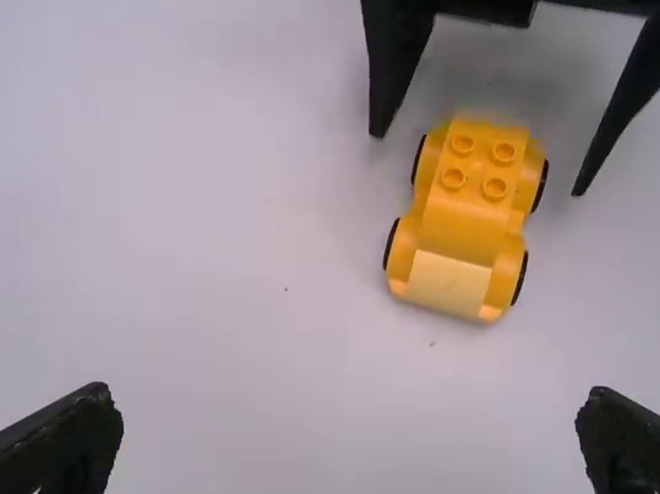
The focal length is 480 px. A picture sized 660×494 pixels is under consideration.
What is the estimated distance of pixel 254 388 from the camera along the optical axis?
0.227 metres

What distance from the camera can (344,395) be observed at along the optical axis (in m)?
0.219

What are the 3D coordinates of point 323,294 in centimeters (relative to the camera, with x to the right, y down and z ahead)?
(-0.3, 2.3, 23.8)

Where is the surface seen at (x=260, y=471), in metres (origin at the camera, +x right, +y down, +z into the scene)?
(-0.031, 0.099, 0.213)

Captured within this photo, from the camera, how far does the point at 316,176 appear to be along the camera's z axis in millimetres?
262

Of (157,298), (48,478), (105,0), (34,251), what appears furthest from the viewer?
(105,0)

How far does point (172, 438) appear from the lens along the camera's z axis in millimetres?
224

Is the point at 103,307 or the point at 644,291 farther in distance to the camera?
the point at 103,307

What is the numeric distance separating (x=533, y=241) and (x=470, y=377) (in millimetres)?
74

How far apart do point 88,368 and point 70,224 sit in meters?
0.085

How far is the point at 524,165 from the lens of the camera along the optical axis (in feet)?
0.656

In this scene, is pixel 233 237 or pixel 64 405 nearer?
pixel 64 405

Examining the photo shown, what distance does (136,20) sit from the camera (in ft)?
1.073

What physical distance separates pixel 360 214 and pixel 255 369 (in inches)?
3.69

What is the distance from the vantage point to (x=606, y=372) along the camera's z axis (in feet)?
0.676

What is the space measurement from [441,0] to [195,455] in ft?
0.816

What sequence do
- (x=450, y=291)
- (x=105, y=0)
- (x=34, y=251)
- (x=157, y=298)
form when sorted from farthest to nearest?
1. (x=105, y=0)
2. (x=34, y=251)
3. (x=157, y=298)
4. (x=450, y=291)

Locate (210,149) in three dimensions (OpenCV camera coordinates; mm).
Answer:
(-70, -57, 279)

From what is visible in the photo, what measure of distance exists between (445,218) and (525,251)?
50 millimetres

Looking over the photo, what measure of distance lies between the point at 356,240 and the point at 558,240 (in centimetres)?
10.0

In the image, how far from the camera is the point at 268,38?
30.3 centimetres

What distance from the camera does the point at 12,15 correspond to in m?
0.349

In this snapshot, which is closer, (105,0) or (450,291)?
(450,291)
